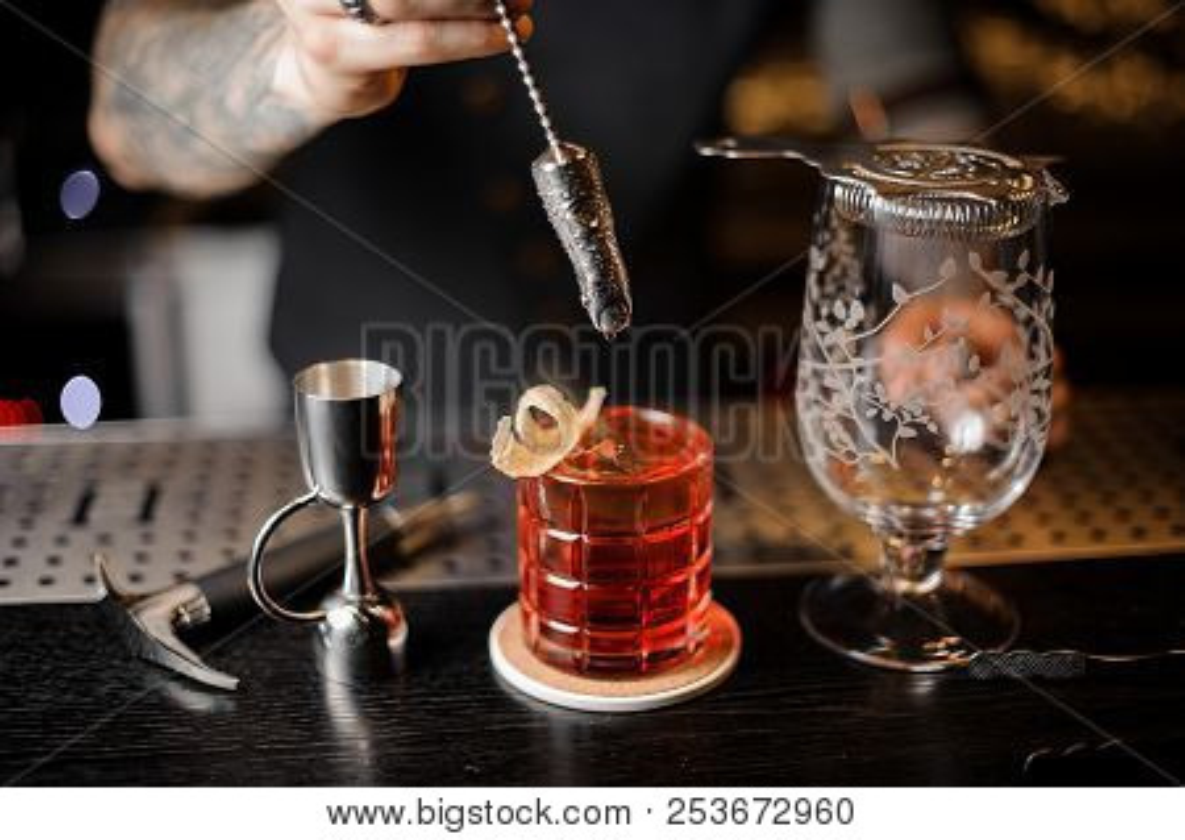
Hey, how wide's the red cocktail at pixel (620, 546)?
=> Around 77 millimetres.
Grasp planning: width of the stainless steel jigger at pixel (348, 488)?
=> Around 51 millimetres.
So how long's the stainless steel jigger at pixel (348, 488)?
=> Around 123 millimetres.
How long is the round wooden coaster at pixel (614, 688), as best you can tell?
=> Around 96 millimetres.
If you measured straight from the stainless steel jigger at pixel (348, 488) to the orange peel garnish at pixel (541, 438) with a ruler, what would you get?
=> Around 79 millimetres.
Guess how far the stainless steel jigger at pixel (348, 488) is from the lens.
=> Around 896 millimetres.
